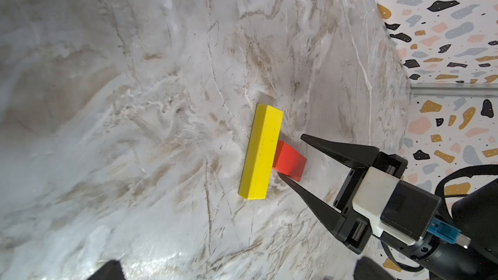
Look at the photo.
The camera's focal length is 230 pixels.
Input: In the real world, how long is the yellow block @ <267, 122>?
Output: 89 millimeters
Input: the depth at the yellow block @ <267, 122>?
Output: 230 millimeters
